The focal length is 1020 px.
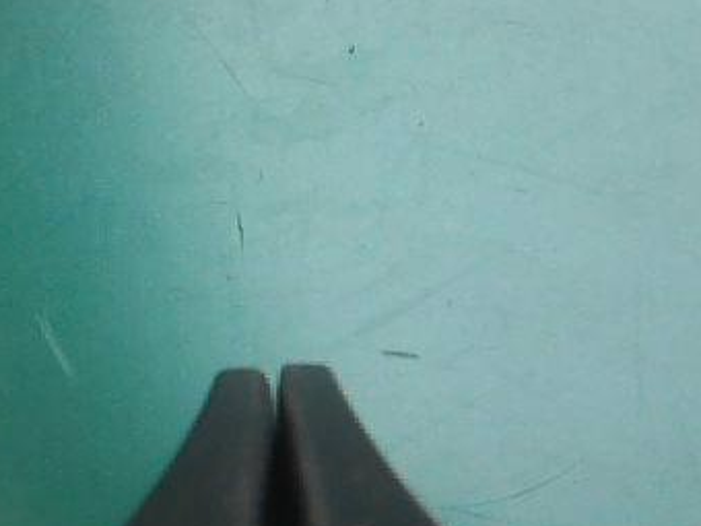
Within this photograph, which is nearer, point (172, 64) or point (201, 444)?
point (201, 444)

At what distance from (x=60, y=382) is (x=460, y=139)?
0.123 metres

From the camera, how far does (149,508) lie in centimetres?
8.7

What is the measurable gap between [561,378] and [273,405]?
0.561 ft

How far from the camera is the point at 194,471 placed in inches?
3.63

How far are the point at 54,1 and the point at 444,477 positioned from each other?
16.4 centimetres

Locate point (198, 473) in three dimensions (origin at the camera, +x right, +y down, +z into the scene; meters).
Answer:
(-0.014, 0.019, 0.092)

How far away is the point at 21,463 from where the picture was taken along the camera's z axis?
0.823 feet

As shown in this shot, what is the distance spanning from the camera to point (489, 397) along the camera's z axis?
10.41 inches

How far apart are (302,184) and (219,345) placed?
0.048 metres

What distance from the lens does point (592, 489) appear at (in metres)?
0.262

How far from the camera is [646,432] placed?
0.266m

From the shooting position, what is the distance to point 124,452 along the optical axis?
9.98 inches

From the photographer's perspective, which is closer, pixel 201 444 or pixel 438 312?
pixel 201 444

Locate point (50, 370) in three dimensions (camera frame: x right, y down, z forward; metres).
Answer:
(-0.076, 0.027, 0.256)

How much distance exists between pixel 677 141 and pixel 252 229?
4.61 inches

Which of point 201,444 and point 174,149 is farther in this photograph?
point 174,149

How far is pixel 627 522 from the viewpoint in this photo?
0.858ft

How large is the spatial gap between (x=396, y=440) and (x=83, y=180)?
10.5cm

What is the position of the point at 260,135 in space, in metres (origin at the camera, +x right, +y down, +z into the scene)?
(-0.024, -0.035, 0.272)

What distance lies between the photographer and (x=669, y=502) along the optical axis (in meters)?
0.263
